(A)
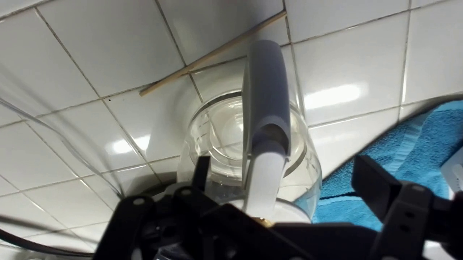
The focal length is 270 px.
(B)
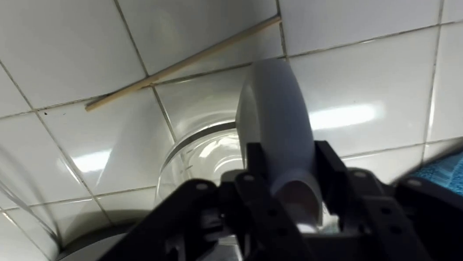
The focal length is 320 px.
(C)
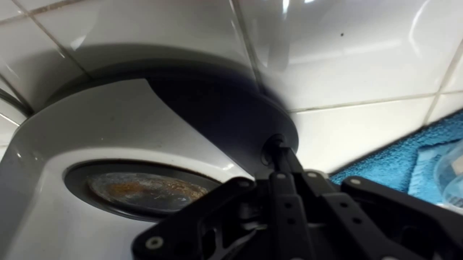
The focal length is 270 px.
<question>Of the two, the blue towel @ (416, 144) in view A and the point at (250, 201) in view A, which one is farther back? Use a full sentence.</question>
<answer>Ranking the blue towel @ (416, 144) in view A and the point at (250, 201) in view A by depth, the farther comes out as the blue towel @ (416, 144) in view A.</answer>
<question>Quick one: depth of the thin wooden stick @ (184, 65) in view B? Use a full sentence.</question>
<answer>The distance from the camera to the thin wooden stick @ (184, 65) in view B is 252 millimetres.</answer>
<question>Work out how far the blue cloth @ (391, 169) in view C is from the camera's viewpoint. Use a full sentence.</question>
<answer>The image puts the blue cloth @ (391, 169) in view C at a depth of 233 millimetres.</answer>
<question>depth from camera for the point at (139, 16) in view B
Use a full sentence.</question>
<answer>Looking through the camera, the point at (139, 16) in view B is about 230 millimetres away.</answer>
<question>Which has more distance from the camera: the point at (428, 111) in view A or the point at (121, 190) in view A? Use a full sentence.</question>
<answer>Checking the point at (121, 190) in view A against the point at (428, 111) in view A, the farther from the camera turns out to be the point at (121, 190) in view A.</answer>
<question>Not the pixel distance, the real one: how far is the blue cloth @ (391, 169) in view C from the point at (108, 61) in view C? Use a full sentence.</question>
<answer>The distance of the blue cloth @ (391, 169) in view C from the point at (108, 61) in view C is about 240 millimetres.</answer>
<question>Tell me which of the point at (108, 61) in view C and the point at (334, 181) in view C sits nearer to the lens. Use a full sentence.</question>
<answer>Of the point at (108, 61) in view C and the point at (334, 181) in view C, the one in front from the camera's view is the point at (108, 61) in view C.</answer>
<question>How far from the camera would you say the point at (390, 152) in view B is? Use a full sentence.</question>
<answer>From the lens, the point at (390, 152) in view B is about 300 millimetres away.</answer>
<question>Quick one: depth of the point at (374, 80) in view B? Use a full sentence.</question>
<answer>From where the picture was taken, the point at (374, 80) in view B is about 255 millimetres away.</answer>
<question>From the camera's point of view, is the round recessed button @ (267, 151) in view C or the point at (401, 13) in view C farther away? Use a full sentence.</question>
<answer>Of the point at (401, 13) in view C and the round recessed button @ (267, 151) in view C, the one sitting further away is the round recessed button @ (267, 151) in view C.</answer>
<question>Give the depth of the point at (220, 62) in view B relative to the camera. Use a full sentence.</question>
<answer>The distance from the camera to the point at (220, 62) in view B is 250 millimetres.</answer>
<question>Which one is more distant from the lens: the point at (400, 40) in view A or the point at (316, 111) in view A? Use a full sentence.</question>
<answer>Looking at the point at (400, 40) in view A and the point at (316, 111) in view A, the one further back is the point at (316, 111) in view A.</answer>
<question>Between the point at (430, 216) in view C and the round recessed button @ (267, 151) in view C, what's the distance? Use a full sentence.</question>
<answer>The vector from the point at (430, 216) in view C to the round recessed button @ (267, 151) in view C has a length of 86 millimetres.</answer>
